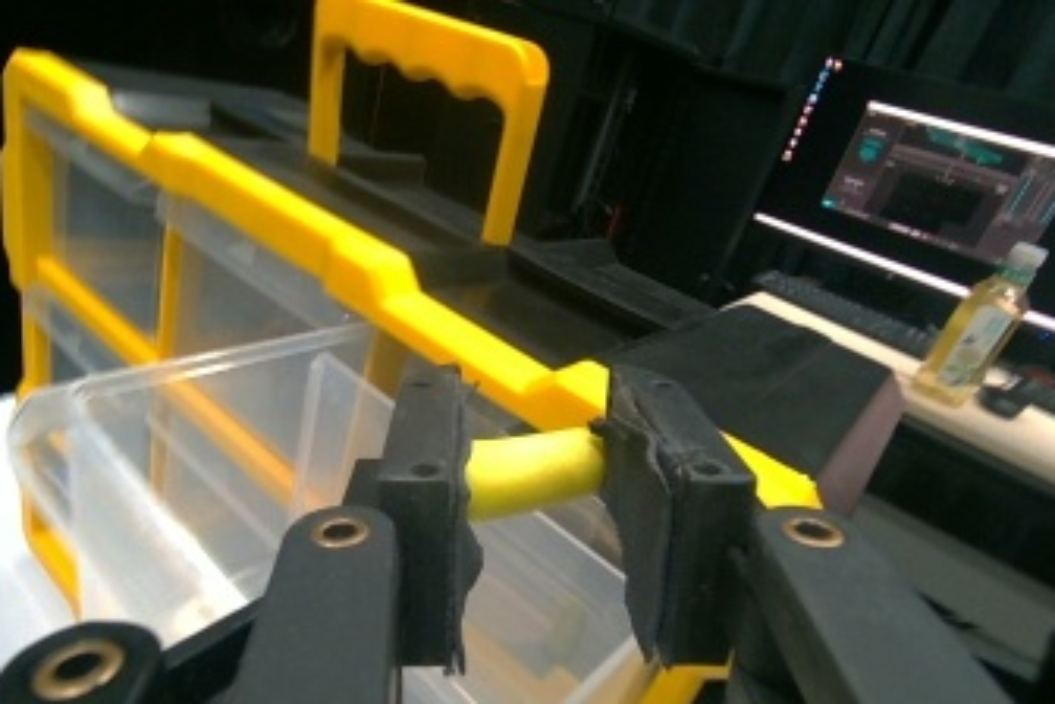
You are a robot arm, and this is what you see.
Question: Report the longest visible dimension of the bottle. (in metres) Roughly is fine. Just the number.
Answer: 0.25

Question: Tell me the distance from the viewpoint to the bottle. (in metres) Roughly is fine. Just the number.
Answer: 0.96

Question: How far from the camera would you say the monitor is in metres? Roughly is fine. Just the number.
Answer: 1.28

